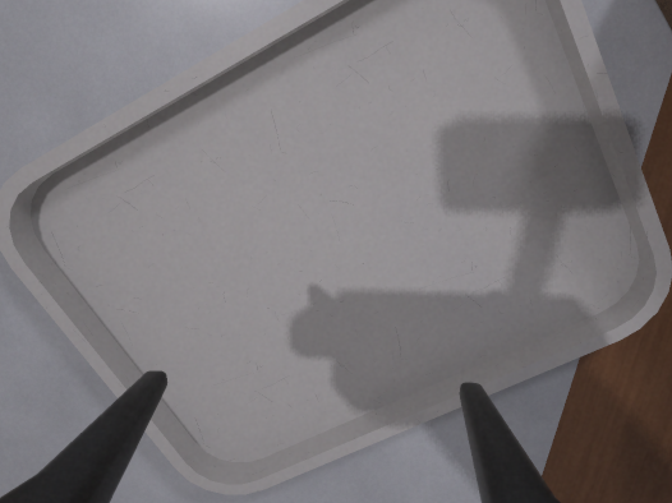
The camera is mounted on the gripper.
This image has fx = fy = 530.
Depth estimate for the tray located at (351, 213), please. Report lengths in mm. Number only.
218

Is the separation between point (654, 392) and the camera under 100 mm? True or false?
false

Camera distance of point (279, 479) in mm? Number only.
254

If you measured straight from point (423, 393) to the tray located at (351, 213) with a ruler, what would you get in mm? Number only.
93

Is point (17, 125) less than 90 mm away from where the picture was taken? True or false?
false

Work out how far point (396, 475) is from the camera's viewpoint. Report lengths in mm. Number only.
272

